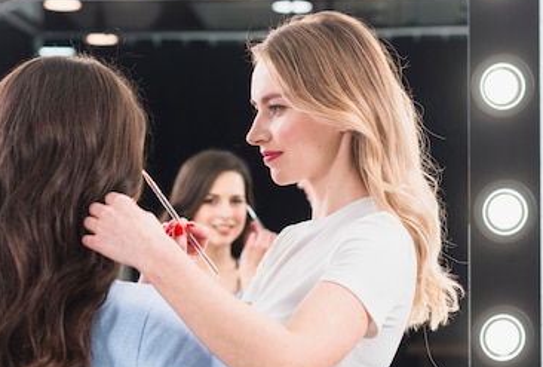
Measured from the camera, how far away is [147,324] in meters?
0.92

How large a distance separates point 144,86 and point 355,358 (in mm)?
861

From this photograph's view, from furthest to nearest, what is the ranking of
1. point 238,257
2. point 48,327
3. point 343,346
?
point 238,257 > point 343,346 > point 48,327

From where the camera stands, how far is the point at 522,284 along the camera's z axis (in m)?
1.89

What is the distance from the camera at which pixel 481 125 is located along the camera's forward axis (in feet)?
6.21

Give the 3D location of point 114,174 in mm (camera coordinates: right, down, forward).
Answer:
(-149, -9, 925)

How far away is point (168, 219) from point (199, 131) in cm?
18

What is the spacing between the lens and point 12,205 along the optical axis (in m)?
0.90

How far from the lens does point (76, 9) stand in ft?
6.01

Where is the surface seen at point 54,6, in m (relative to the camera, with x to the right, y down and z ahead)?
(-0.41, -0.33, 1.83)

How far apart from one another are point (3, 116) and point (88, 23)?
951mm

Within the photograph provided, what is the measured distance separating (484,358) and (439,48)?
0.59 m

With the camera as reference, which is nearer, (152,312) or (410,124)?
(152,312)

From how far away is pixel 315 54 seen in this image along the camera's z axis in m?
1.23

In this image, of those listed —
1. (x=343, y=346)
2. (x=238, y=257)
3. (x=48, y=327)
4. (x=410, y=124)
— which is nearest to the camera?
(x=48, y=327)

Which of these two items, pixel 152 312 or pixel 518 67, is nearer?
pixel 152 312

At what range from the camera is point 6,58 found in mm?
1819

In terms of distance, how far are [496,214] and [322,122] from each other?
2.56ft

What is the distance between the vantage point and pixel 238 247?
182 centimetres

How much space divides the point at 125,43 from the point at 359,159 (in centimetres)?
76

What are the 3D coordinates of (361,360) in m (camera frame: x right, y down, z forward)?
(0.10, 0.21, 1.15)

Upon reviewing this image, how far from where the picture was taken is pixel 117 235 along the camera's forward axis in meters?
0.89

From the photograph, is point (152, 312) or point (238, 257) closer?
point (152, 312)
